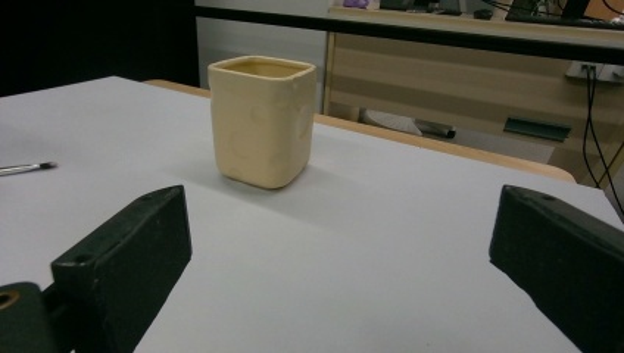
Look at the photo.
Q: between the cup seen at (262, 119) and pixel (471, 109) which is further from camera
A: pixel (471, 109)
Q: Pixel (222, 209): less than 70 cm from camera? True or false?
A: true
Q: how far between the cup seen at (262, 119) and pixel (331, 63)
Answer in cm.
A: 135.1
